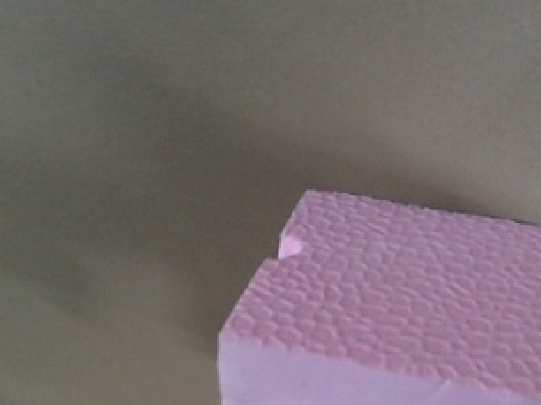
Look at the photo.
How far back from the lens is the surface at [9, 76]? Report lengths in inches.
Estimated at 7.2 inches.
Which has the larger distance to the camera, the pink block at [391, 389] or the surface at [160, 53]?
the surface at [160, 53]
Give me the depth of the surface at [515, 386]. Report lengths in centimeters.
It's 10.6 centimeters away.
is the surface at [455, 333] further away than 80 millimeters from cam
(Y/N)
Y
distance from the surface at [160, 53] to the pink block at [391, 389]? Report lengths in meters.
Estimated: 0.096 meters.
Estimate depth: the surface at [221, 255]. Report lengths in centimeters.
Depth: 18.7 centimeters.
